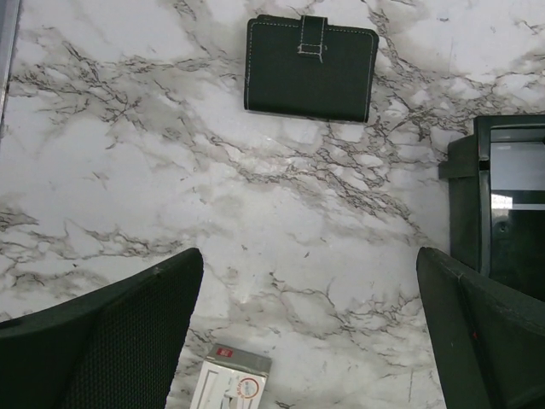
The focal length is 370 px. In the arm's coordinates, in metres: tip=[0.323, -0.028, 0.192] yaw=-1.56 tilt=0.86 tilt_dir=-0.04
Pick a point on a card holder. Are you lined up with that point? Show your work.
Card holder: pixel (310, 57)
Where the gripper would land if lowered straight down: (304, 226)
Error right in the image ≈ 0.003 m
Error up in the image ≈ 0.138 m
Image right, in the arm's axes = (cos(yaw), sin(yaw)) = (cos(-1.56), sin(-1.56)) = (0.011, -1.000)
Image up, in the arm's axes = (-sin(yaw), cos(yaw)) = (1.000, 0.011)
Move = error right × image right + error up × image up = 0.003 × (0.011, -1.000) + 0.138 × (1.000, 0.011) = (0.138, -0.001) m
Goal = tip + move = (0.323, -0.028) + (0.138, -0.001) = (0.461, -0.029) m
Distance to move = √(0.138² + (-0.001)²) = 0.138 m
Lined up (within 0.02 m)? 0.138 ≥ 0.02, so no
